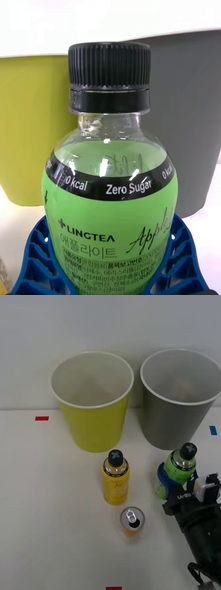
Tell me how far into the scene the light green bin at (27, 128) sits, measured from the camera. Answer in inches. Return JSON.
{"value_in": 9.9}
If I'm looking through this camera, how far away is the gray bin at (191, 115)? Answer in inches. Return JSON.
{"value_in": 7.3}
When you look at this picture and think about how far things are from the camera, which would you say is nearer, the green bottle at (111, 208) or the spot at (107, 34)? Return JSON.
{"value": "green bottle at (111, 208)"}
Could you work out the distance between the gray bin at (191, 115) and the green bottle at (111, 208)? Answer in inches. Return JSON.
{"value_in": 6.0}
